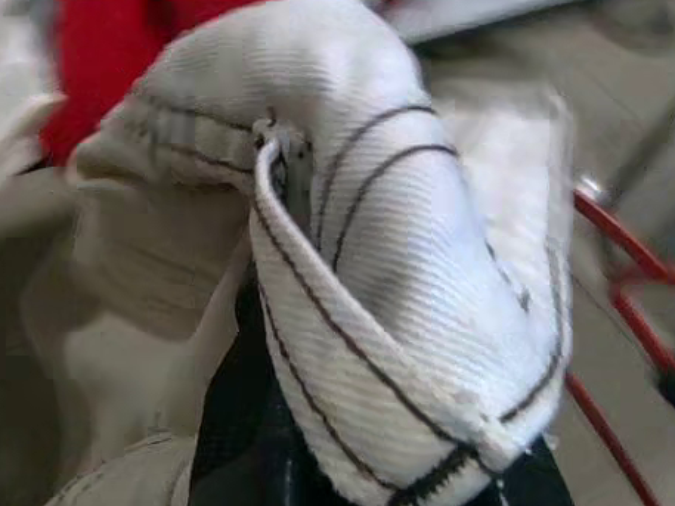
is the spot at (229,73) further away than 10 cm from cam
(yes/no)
No.
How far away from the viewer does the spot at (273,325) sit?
About 6.1 cm.
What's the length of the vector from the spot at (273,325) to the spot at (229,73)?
About 4.1 cm.
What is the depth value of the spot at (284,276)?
About 6.0 cm.
